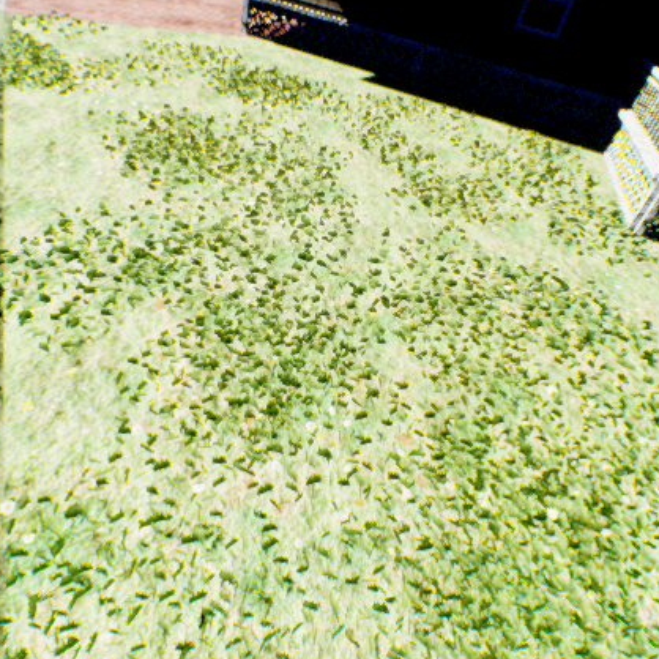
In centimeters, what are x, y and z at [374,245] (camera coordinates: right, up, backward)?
(60, 116, -668)

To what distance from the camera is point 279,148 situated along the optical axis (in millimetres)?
8168

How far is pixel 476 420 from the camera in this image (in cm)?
479

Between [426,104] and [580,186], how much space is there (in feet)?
13.7

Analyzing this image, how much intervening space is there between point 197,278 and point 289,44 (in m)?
10.6

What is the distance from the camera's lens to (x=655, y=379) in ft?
18.9

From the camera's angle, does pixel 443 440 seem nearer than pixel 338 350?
Yes

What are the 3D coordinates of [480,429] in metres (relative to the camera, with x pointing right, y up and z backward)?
(1.37, -0.88, -4.77)

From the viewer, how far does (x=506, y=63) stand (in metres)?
11.7

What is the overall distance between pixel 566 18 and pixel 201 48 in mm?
8658

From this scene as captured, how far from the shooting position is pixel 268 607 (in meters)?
3.37

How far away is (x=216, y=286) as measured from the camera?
17.6ft

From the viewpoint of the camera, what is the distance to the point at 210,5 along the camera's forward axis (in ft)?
49.2

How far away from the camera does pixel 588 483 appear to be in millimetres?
4567

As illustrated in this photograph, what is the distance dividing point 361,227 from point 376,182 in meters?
1.55

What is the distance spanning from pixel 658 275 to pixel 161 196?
7394 millimetres

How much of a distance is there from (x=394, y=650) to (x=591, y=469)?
8.08 ft

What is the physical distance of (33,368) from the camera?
4.25 m

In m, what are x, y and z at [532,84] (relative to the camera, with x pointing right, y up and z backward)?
(5.07, 6.15, -11.90)

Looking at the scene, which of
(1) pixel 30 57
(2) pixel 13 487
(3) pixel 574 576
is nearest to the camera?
(2) pixel 13 487

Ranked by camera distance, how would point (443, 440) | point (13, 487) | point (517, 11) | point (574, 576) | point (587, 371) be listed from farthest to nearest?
1. point (517, 11)
2. point (587, 371)
3. point (443, 440)
4. point (574, 576)
5. point (13, 487)

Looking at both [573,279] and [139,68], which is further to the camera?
[139,68]

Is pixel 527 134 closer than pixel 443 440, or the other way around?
pixel 443 440
